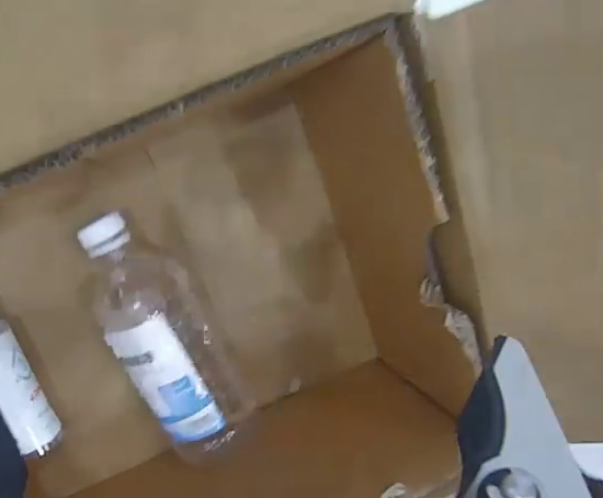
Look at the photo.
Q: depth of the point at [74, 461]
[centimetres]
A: 36.8
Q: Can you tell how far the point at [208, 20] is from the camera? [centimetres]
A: 19.0
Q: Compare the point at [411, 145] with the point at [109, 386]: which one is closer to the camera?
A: point at [411, 145]
